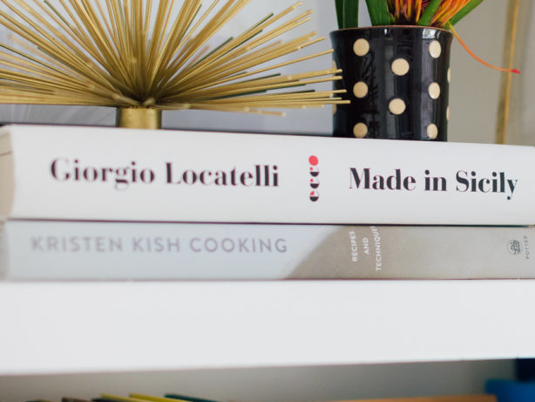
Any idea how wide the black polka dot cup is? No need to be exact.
About 6 cm.
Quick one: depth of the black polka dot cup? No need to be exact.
About 100 cm.
